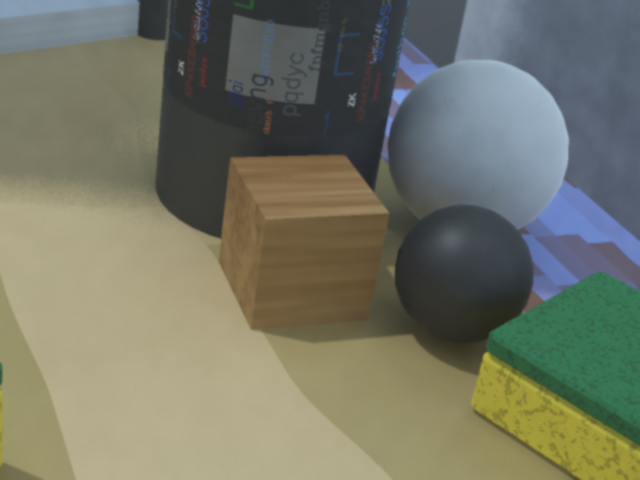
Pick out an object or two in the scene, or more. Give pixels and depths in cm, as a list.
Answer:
- cube [301, 240]: 30.1 cm

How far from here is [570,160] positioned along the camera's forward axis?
2.885ft

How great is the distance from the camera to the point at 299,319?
31.6cm

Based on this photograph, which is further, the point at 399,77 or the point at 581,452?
the point at 399,77

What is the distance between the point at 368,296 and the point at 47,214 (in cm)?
10.9

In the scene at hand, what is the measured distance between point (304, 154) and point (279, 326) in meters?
0.056

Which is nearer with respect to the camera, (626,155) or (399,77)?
(399,77)

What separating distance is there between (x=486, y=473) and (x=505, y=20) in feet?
2.404

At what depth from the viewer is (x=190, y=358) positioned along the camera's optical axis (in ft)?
0.972

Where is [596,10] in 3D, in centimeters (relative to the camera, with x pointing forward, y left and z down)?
(83.5, -21.1, -17.5)

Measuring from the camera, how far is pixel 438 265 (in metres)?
0.299

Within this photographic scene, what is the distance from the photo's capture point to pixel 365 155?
0.353 meters

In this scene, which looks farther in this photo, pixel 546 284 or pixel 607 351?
pixel 546 284

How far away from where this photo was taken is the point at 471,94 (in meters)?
0.343

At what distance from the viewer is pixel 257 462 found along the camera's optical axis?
26.5cm

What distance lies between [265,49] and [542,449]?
0.137 m

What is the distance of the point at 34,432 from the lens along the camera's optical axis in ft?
0.861

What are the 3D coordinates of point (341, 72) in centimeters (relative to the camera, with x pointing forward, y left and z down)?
(32.7, -0.6, -5.0)
